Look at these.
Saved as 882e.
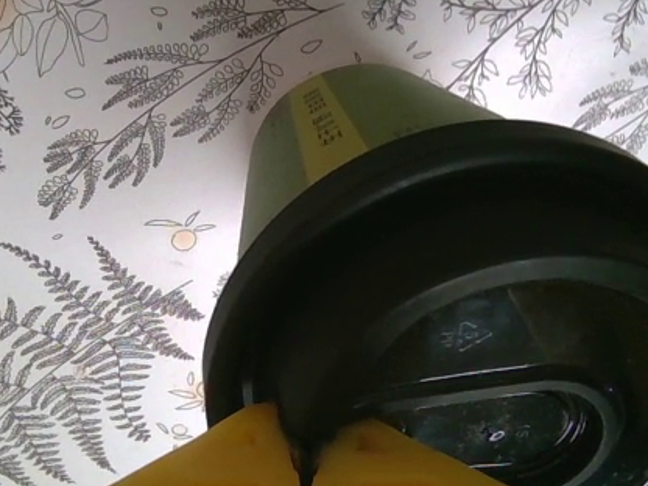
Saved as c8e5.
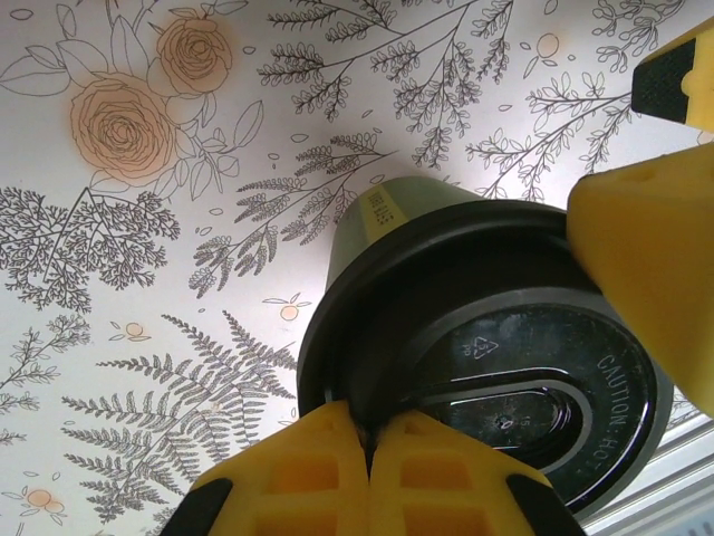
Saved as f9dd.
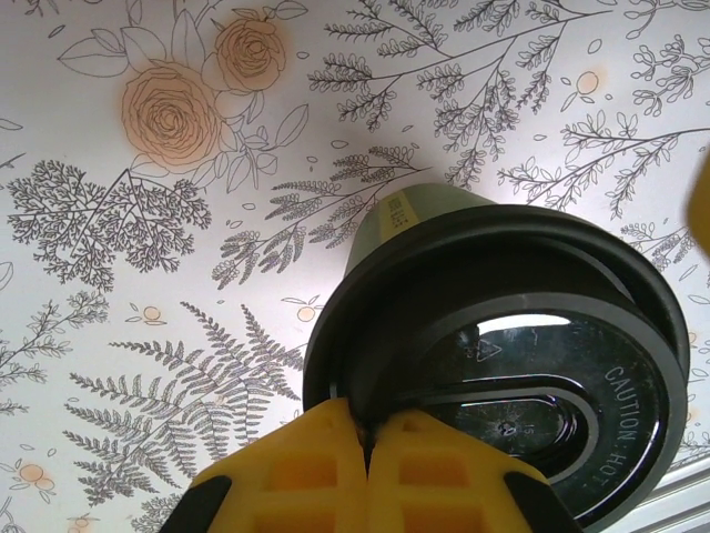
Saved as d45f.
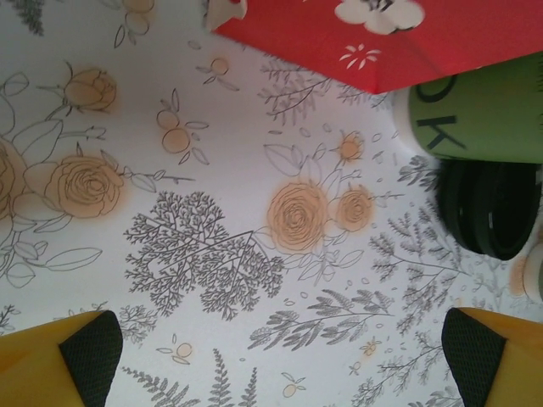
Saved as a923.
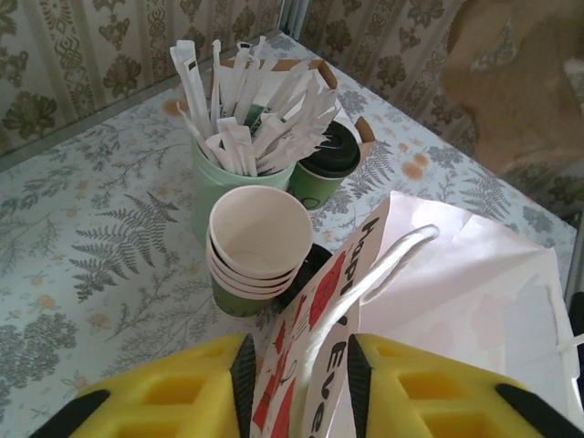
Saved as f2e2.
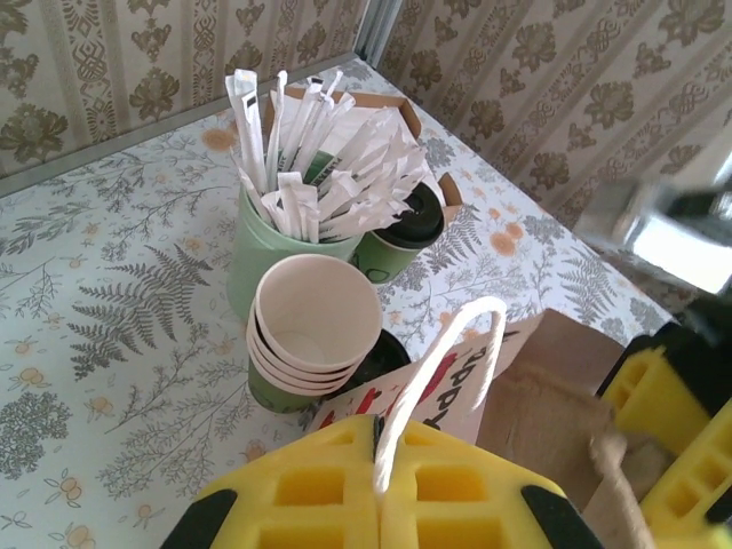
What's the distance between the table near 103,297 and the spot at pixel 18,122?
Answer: 19.9 centimetres.
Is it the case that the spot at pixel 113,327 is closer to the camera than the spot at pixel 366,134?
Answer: No.
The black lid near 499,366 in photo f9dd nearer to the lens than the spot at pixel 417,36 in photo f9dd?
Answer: Yes.
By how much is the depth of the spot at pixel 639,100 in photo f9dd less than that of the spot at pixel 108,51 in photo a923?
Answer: 31.2 centimetres.
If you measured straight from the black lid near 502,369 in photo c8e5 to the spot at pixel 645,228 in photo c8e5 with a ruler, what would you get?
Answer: 4.0 centimetres.
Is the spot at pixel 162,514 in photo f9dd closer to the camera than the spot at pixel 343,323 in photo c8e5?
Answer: No.
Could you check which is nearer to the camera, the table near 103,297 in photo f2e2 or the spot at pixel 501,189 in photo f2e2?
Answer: The table near 103,297 in photo f2e2.
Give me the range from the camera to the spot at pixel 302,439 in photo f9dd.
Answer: 7.4 centimetres.
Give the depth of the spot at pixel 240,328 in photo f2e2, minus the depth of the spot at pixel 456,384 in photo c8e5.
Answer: 35.5 centimetres.
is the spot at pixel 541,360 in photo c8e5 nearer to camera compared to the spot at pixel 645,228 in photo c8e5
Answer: No.
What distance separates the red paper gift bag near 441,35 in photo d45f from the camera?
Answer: 13.7 centimetres.
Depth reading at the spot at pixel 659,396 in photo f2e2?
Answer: 17.2 centimetres.
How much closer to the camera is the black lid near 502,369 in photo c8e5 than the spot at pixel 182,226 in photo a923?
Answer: 36.6 centimetres.
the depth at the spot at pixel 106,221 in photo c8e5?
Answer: 18.4 centimetres.
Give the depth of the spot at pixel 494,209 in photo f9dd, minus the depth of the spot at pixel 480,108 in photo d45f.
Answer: -7.8 centimetres.
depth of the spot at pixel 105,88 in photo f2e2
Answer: 48.2 centimetres.
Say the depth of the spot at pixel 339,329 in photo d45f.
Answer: 21.1 centimetres.
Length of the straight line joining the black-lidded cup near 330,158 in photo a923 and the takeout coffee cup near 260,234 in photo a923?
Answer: 12.5 centimetres.
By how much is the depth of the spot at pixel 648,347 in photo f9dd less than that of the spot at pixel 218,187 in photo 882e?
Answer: 11.2 centimetres.
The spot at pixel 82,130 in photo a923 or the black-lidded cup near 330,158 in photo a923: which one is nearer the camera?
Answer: The black-lidded cup near 330,158 in photo a923.
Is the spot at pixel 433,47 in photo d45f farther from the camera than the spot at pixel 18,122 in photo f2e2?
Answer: No.
